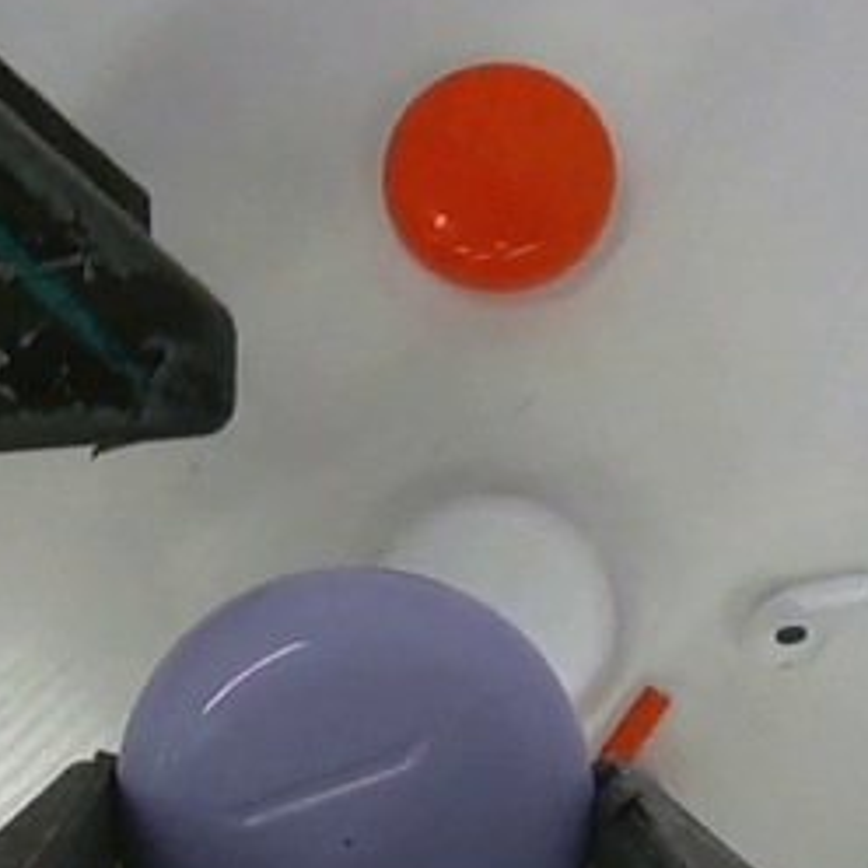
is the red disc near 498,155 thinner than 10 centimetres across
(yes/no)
yes
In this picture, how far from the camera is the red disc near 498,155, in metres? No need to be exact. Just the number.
0.28
